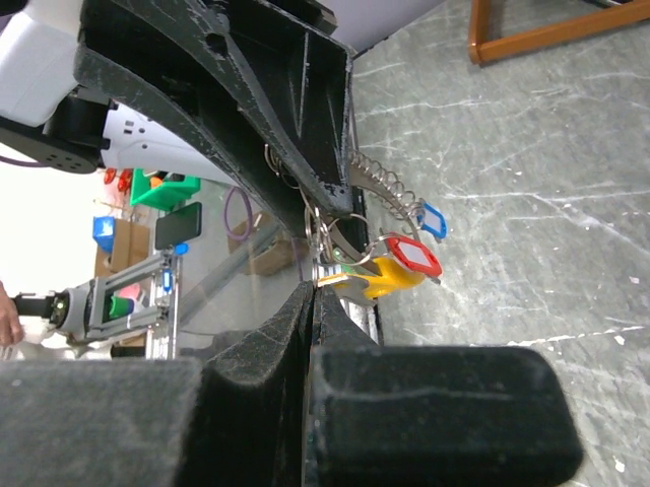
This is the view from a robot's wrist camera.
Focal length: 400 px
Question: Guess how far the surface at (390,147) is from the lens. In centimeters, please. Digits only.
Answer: 59.8

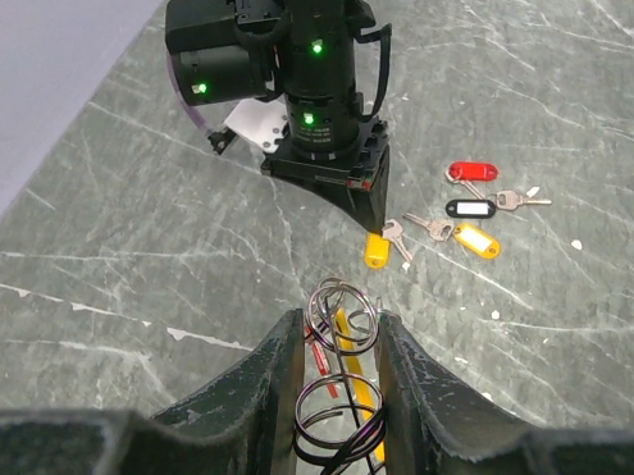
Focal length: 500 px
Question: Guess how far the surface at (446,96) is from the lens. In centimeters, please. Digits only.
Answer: 58.9

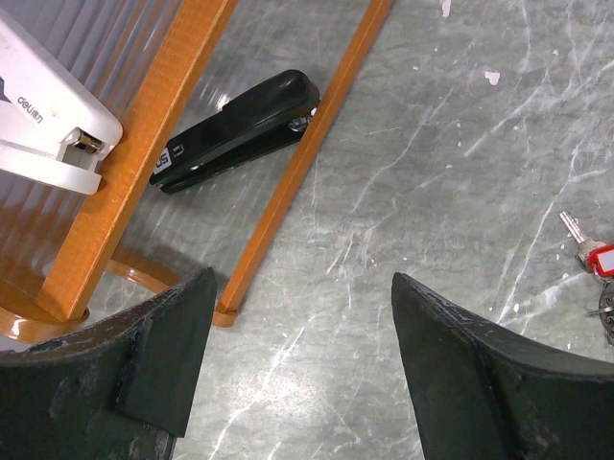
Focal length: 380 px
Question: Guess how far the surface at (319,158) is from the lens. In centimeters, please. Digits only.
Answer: 32.3

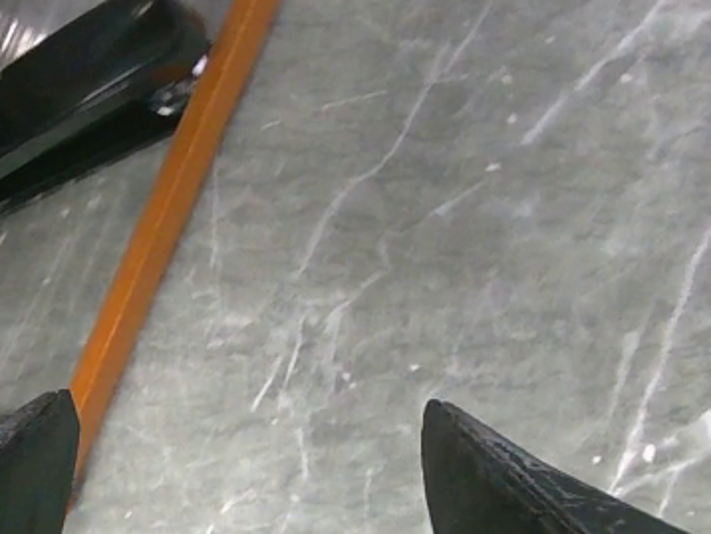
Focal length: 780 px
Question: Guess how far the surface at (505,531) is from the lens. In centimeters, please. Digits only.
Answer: 10.2

